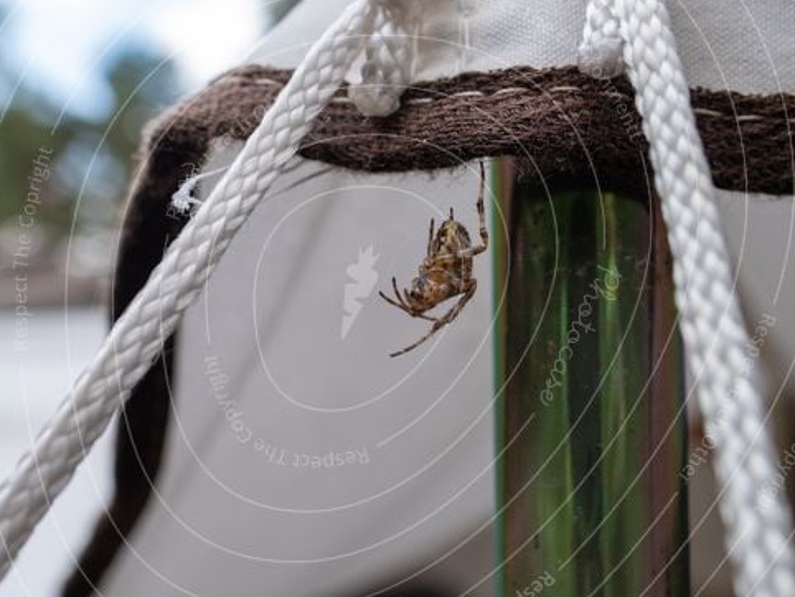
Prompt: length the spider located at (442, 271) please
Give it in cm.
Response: 3.1 centimetres or so.

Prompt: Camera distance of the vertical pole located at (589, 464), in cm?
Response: Approximately 19.5 centimetres.

